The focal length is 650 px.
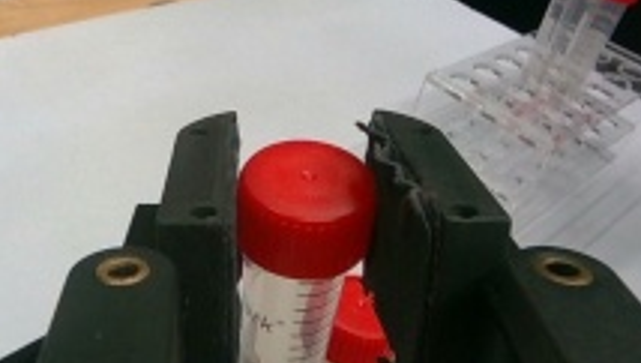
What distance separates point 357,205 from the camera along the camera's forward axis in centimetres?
9.1

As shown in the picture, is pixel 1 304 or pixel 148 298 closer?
pixel 148 298

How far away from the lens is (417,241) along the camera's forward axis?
0.081 meters

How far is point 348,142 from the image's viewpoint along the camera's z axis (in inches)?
16.94

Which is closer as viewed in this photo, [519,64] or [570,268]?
[570,268]

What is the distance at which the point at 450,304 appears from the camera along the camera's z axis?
0.080 meters

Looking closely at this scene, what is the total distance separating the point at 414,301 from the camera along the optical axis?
8.2 cm

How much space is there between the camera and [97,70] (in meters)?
0.427

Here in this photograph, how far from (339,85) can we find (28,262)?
0.869 ft

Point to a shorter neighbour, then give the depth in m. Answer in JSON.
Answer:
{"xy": [351, 331], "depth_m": 0.146}

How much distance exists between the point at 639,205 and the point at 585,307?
418mm

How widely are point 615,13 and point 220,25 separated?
27.9 cm

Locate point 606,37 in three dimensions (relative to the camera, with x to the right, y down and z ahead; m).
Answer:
(0.172, -0.088, 0.412)

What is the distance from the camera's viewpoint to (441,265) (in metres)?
0.078

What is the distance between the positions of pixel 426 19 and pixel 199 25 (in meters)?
0.217

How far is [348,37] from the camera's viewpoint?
54.2cm

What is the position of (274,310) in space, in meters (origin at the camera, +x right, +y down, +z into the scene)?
(-0.007, 0.019, 0.096)

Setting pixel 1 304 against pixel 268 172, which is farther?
pixel 1 304
